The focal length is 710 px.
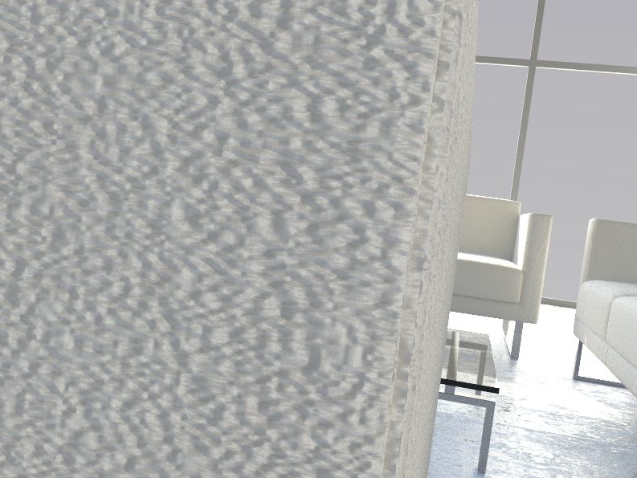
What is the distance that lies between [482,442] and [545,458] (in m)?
0.25

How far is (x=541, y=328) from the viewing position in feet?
12.8

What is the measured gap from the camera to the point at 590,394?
2402 mm

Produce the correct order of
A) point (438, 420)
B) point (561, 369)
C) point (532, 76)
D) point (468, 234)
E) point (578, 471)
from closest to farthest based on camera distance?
point (578, 471), point (438, 420), point (561, 369), point (468, 234), point (532, 76)

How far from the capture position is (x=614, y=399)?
2.36 meters

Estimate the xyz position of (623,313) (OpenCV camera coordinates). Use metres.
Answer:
(0.78, 0.19, 1.85)

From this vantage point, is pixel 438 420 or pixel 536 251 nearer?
pixel 438 420

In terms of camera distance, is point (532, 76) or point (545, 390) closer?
point (545, 390)

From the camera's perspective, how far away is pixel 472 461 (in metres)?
1.56

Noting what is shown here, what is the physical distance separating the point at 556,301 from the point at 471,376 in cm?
400

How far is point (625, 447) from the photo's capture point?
1818 mm

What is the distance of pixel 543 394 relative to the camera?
2311mm

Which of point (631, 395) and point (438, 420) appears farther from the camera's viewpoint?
point (631, 395)

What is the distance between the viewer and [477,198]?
347cm

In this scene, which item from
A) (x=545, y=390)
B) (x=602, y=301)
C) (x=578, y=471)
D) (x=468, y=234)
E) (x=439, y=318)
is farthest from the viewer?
(x=468, y=234)

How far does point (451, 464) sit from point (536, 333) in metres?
2.33

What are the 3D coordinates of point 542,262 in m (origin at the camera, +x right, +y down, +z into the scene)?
(0.88, 0.09, 2.84)

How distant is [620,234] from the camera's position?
257 centimetres

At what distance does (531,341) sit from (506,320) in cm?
25

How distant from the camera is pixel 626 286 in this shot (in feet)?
7.37

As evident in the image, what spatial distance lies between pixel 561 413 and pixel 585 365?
94 cm

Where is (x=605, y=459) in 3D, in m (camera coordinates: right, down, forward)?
(0.68, 0.52, 1.69)

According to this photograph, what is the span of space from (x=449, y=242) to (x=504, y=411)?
6.07ft
